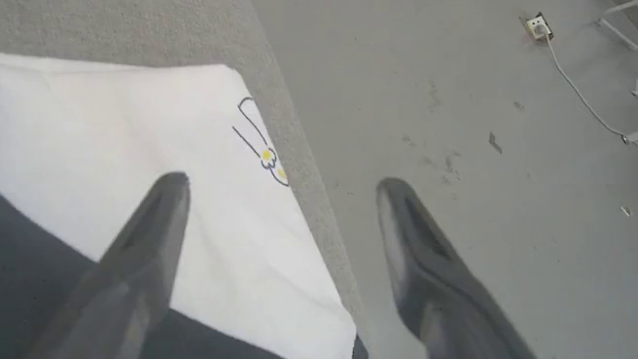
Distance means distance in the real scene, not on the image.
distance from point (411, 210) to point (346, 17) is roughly 1.04m
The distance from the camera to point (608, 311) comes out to 1.33m.
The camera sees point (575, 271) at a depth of 1.29m.
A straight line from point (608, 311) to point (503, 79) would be 0.68m long.
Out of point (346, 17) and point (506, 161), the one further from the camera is point (506, 161).
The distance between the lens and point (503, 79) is 1.46m.
